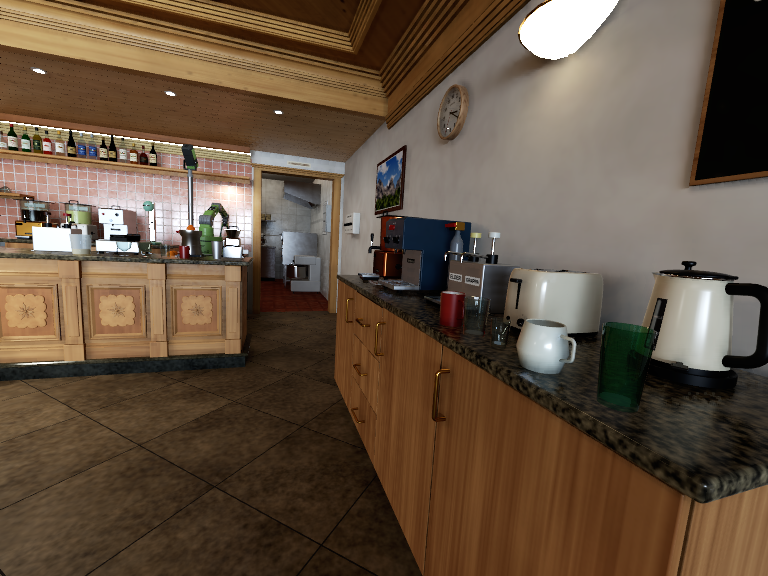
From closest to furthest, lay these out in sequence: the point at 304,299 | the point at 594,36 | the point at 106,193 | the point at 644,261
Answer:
the point at 644,261
the point at 594,36
the point at 106,193
the point at 304,299

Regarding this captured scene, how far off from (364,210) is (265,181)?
241.90 inches

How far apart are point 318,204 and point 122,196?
3872mm

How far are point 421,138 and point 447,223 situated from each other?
111.6 cm

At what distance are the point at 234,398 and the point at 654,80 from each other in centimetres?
269.3

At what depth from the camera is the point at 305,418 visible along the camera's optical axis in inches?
84.85

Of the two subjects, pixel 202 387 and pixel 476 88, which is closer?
pixel 476 88

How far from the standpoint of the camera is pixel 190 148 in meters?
3.501

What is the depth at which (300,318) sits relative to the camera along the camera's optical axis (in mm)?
4873

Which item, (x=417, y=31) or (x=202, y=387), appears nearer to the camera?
(x=417, y=31)

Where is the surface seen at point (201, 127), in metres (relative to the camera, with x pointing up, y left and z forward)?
(1.832, 2.083, 3.818)

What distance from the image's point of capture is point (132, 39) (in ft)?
8.128

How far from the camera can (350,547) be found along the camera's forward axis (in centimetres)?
126.3

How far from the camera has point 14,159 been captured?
378.9 cm

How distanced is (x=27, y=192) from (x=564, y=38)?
222.27 inches

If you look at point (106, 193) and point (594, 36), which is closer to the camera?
point (594, 36)

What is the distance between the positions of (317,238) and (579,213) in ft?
23.880

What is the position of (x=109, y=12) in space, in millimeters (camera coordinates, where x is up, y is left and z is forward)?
(1925, 1918, 2337)

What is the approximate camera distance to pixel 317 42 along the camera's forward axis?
2580 millimetres

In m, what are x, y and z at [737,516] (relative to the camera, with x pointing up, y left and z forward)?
(-0.299, -0.463, 0.438)

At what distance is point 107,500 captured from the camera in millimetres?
1415

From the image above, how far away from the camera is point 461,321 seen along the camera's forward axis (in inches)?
41.28

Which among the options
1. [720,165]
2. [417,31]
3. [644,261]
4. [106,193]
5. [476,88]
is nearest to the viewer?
[720,165]
